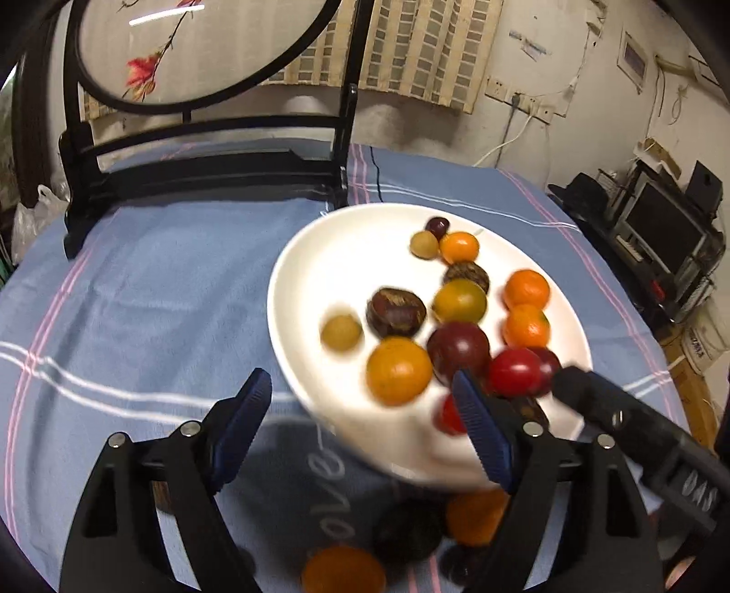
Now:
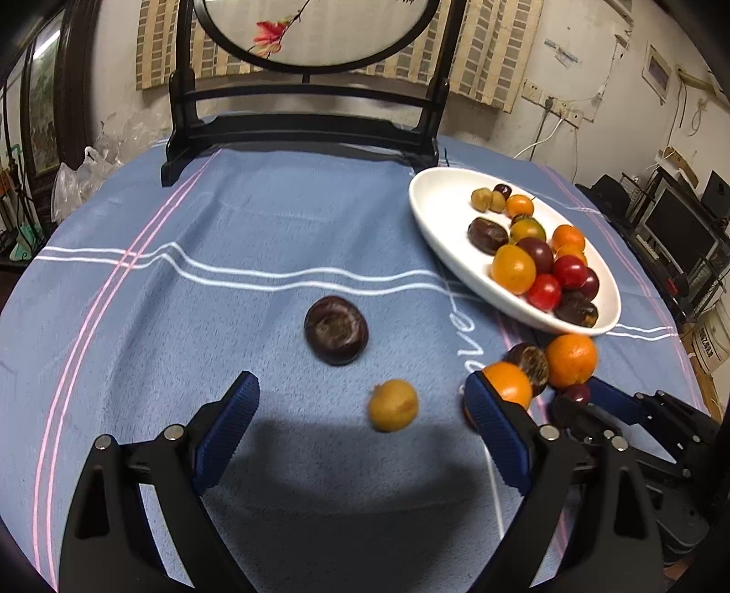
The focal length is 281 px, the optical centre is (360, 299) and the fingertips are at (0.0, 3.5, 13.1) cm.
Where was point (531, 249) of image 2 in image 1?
[450, 344]
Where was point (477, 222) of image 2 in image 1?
[378, 299]
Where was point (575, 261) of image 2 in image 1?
[522, 358]
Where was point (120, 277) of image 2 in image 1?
[25, 383]
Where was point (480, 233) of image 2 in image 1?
[378, 319]
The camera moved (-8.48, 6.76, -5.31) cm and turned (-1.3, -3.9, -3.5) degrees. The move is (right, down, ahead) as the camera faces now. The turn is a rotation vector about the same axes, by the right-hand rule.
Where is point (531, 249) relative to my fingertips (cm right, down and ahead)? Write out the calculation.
Same point in image 1: (450, 344)
Lens distortion: too large to triangulate
Depth: about 20.2 cm
Right of the camera: about 14.3 cm
Down from the camera: about -4.2 cm
Offset = (right, down, depth) - fingertips = (14.3, -4.2, 20.2) - (0.0, 3.5, 13.1) = (14.3, -7.7, 7.1) cm
Between the fingers? no
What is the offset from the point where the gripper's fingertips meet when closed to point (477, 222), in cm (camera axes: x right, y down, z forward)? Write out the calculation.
Same point in image 1: (378, 299)
Lens distortion: too large to triangulate
Depth: about 23.8 cm
Right of the camera: about 10.9 cm
Down from the camera: about -7.1 cm
Offset = (right, down, depth) - fingertips = (10.9, -7.1, 23.8) - (0.0, 3.5, 13.1) = (10.9, -10.6, 10.7) cm
Between the fingers? no
